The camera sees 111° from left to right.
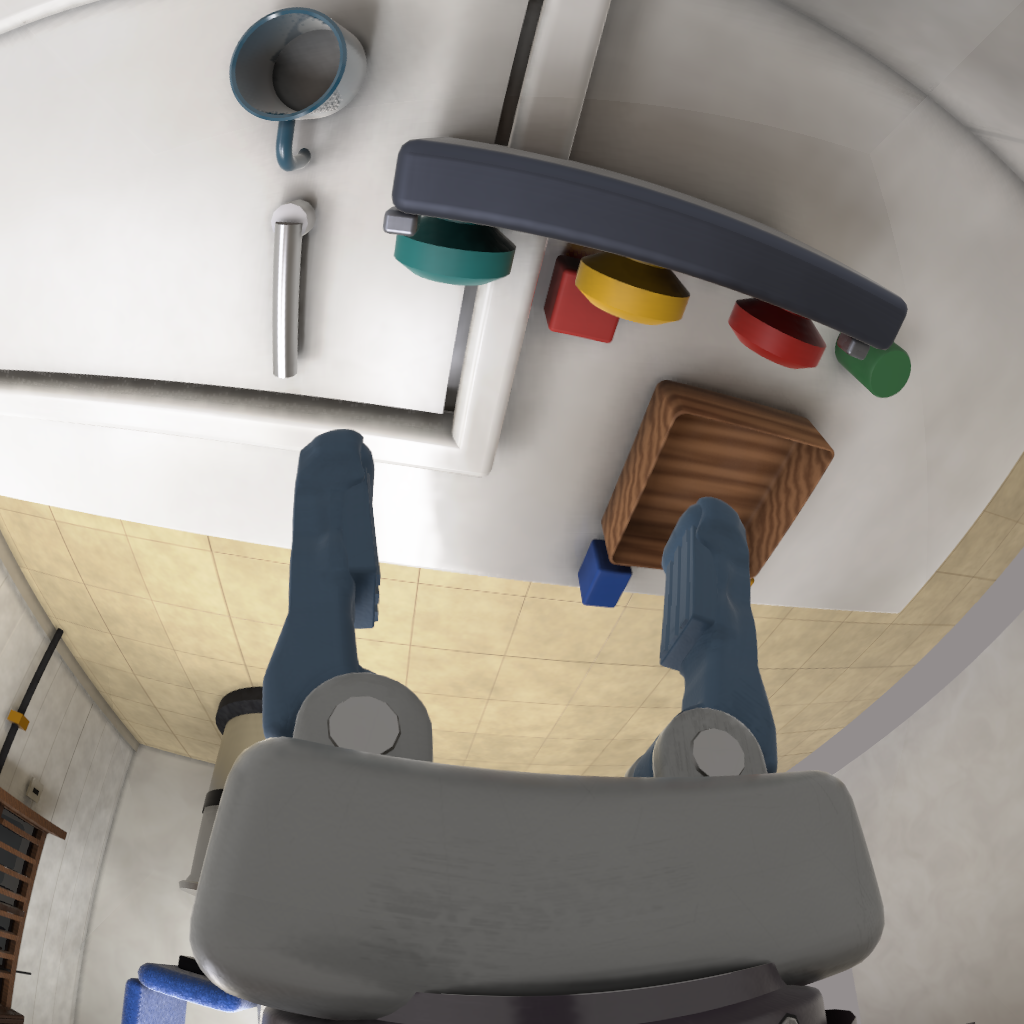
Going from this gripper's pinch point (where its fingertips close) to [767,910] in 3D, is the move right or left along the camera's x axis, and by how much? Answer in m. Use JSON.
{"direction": "right", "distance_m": 0.021}

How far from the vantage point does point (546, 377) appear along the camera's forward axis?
449 mm

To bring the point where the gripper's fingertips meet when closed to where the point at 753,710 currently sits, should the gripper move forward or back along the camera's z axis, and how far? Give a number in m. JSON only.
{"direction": "back", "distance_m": 0.045}

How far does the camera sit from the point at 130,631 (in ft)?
6.928

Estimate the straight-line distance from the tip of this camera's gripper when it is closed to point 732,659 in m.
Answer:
0.059

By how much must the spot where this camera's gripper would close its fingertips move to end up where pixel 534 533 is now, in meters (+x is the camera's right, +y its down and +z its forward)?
(0.020, 0.026, 0.446)

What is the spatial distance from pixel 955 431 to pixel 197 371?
0.822m

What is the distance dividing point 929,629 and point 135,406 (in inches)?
137.18

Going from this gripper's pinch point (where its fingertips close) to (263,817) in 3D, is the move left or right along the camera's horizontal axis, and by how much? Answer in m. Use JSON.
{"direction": "left", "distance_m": 0.025}

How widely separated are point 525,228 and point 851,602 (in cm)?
75.1

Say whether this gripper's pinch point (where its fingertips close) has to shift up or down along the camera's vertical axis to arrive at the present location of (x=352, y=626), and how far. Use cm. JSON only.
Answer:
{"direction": "down", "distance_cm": 2.0}

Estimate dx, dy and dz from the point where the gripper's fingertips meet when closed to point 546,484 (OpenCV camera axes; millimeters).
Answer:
(30, -25, 403)

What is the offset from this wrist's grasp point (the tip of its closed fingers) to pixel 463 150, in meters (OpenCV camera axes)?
(-0.024, -0.147, 0.061)

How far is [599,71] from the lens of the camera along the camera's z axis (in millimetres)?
281

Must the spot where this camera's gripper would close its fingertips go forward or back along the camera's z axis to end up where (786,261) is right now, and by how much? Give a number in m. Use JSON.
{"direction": "forward", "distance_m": 0.088}

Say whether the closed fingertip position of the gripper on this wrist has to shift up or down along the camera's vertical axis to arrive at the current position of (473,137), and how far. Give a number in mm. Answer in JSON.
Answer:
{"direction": "up", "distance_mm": 247}

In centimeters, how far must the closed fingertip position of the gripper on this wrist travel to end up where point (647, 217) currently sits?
15.8

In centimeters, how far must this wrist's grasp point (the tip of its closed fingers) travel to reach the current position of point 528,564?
48.2

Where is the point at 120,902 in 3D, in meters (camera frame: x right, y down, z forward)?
(-2.649, 2.642, 2.172)

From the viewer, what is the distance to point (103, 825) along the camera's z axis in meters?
2.451
